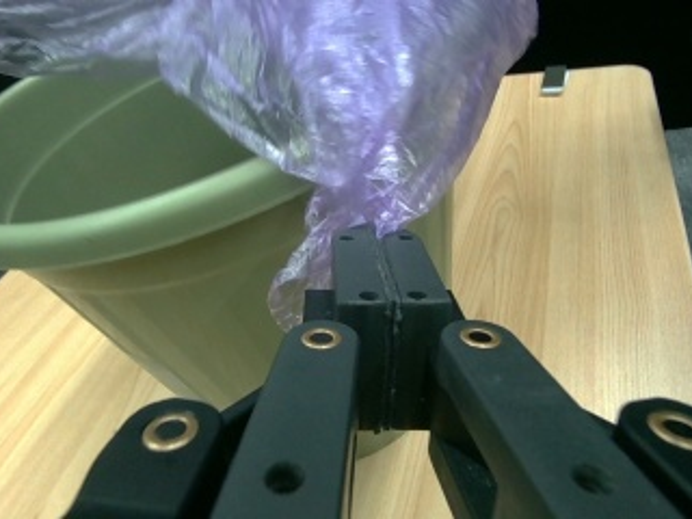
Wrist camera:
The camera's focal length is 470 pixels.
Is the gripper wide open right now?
No, its jaws are closed.
The bag @ (353, 98) to the surface at (487, 264), how far (centimetres)? Tell me briefly.
Just about 23.9 centimetres.
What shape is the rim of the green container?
The rim is round, with a thick rolled edge.
What's the depth to the surface at (474, 377) (centimetres)? Tell me briefly.
About 6.5 centimetres.
From where this photo was taken, how far away is the surface at (591, 176) (centimetres)? Tell me briefly.
About 37.6 centimetres.
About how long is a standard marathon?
A standard marathon is about 42.2 kilometres, or 26.2 miles, long.
If I'm looking through this camera, how far away is the bag @ (353, 98) (centimetres)? Tell me briefly.
Its depth is about 12.3 centimetres.
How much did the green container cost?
The photo can't tell us its price.
